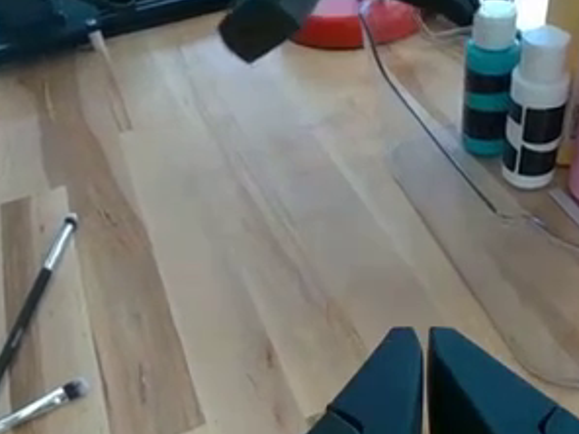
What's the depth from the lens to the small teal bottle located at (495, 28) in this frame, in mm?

I'd estimate 382 mm.

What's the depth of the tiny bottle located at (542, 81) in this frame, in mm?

I'd estimate 369 mm.

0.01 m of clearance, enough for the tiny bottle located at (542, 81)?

no

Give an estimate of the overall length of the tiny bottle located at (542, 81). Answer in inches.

Looks like 4 in.

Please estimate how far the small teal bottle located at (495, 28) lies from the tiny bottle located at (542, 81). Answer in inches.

Estimated: 2 in.

